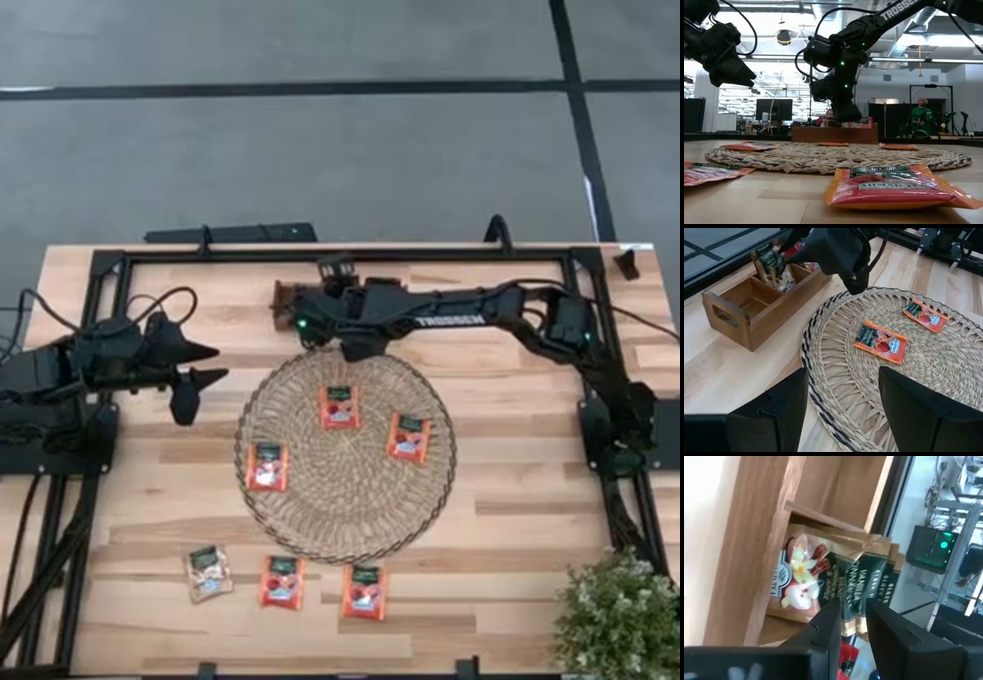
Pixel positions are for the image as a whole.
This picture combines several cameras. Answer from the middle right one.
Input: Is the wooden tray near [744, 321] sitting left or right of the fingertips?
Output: left
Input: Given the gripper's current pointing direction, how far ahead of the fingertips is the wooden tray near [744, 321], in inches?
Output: 4.9 in
